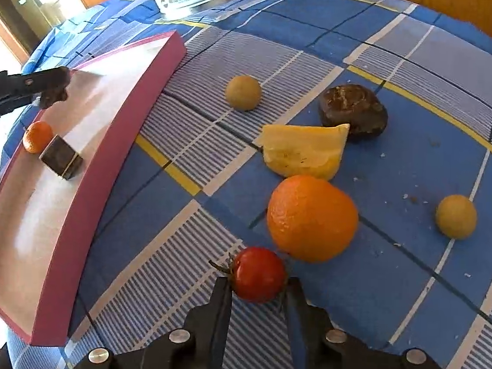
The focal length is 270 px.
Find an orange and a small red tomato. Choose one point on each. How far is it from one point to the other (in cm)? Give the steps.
Orange: pixel (311, 218), depth ≈ 10.8 cm
Small red tomato: pixel (258, 274), depth ≈ 11.4 cm
Offset across the image ≈ 3.2 cm
Depth offset = 11.4 − 10.8 = 0.6 cm
Total distance = √(offset across the image² + depth offset²) = √(3.2² + 0.6²) = 3.3 cm
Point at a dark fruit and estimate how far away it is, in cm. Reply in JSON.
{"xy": [353, 104], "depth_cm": 14.4}
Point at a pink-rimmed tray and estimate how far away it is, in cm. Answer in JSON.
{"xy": [43, 218], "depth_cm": 19.0}
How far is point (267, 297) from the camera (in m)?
0.117
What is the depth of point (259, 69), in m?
0.207
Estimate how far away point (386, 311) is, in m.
0.115
